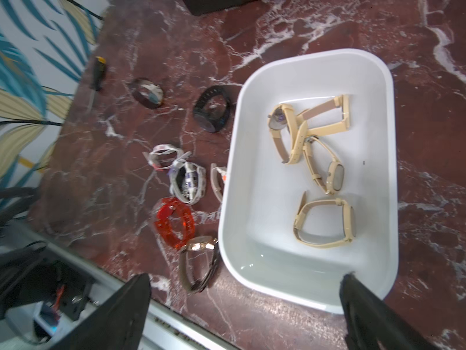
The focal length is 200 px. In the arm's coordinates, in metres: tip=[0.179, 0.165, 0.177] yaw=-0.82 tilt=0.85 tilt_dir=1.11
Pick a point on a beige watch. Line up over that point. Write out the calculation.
Beige watch: pixel (340, 202)
Where the gripper would land: (291, 259)
Error right in the picture ≈ 0.060 m
Error up in the picture ≈ 0.059 m
Picture right, in the arm's axes = (cos(yaw), sin(yaw)) = (cos(-0.82), sin(-0.82)) = (0.682, -0.731)
Picture up, in the arm's axes = (-sin(yaw), cos(yaw)) = (0.731, 0.682)
Move = error right × picture right + error up × picture up = 0.060 × (0.682, -0.731) + 0.059 × (0.731, 0.682) = (0.084, -0.004) m
Target = tip + move = (0.179, 0.165) + (0.084, -0.004) = (0.263, 0.161) m
Distance to move = √(0.084² + (-0.004)²) = 0.084 m
Lined up to begin with (within 0.02 m)? 0.084 ≥ 0.02, so no
